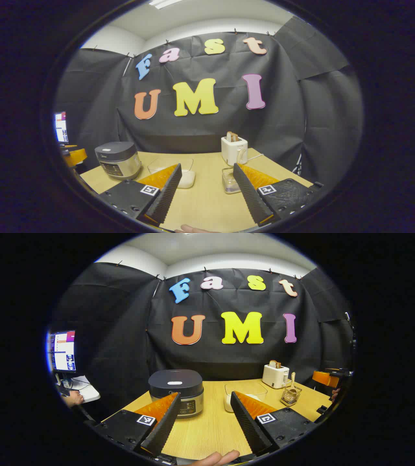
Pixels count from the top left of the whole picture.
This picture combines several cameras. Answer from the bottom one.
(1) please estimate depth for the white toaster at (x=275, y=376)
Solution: 53.0 cm.
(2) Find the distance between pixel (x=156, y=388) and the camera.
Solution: 26.0 cm.
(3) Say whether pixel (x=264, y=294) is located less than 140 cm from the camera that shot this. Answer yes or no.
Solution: Yes.
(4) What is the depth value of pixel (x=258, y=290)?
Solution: 67.4 cm.
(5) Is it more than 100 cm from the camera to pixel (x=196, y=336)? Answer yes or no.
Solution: No.
